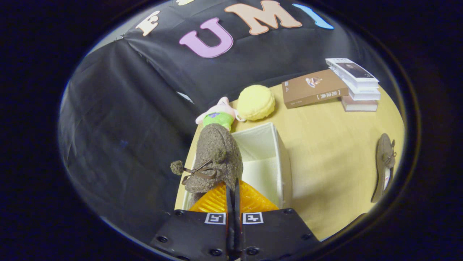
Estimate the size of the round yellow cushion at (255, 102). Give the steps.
Actual span ≈ 14.2 cm
Edge pixels: (237, 102), (275, 102)
Span in the image = 275 − 237 = 38 px
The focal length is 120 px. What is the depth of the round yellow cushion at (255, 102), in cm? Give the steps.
Distance from the camera = focal length × actual span / span in the image = 120 × 14.2 / 38 = 44.8 cm
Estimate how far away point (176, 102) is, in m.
0.763
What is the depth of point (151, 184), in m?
0.462
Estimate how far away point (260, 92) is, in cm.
41.6
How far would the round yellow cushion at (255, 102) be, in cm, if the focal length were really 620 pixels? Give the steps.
Distance from the camera = focal length × actual span / span in the image = 620 × 14.2 / 38 = 231.7 cm
